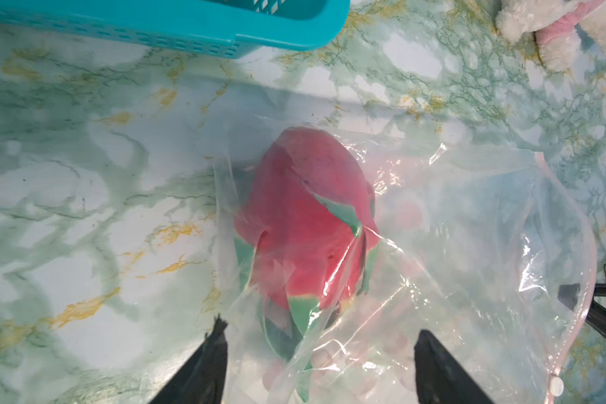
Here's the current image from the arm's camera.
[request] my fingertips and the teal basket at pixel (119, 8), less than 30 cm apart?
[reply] Yep
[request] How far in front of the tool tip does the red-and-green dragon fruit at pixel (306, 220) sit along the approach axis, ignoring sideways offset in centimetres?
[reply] 7.6
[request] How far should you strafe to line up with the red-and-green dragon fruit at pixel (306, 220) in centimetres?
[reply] left: 0.6
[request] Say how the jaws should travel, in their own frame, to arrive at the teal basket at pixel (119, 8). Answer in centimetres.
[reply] left: 7.7, up: 9.7, forward: 6.4
